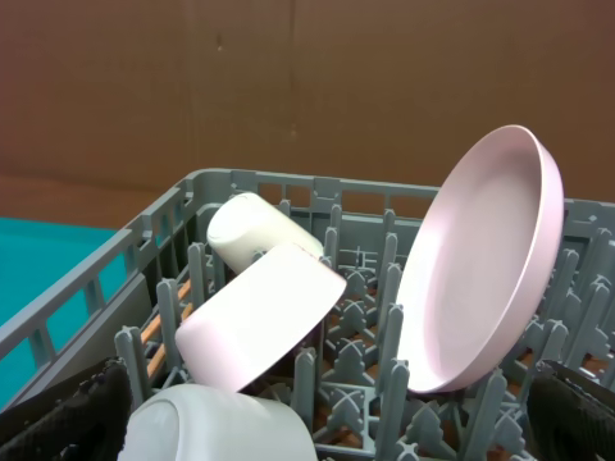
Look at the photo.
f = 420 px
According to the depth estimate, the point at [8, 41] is 63.0 cm from the camera.
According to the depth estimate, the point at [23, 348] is 35.1 cm from the camera.
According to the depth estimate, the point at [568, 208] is 42.3 cm from the camera.
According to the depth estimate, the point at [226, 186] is 47.7 cm from the camera.
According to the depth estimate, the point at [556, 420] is 8.1 cm from the camera.
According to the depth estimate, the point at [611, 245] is 42.0 cm from the camera.
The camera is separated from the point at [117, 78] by 61.1 cm.
